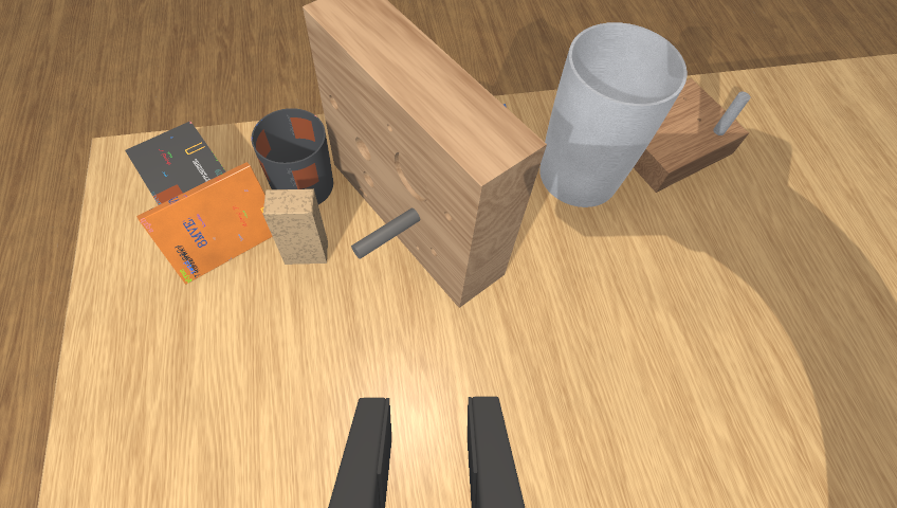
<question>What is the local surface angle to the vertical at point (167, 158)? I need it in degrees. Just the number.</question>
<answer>90</answer>
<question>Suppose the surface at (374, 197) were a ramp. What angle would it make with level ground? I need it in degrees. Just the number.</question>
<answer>90</answer>
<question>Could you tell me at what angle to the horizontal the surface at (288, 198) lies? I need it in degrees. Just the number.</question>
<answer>0</answer>
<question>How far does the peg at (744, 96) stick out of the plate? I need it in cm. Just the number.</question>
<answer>5</answer>
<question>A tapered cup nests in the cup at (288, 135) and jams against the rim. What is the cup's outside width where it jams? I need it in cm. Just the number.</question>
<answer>7</answer>
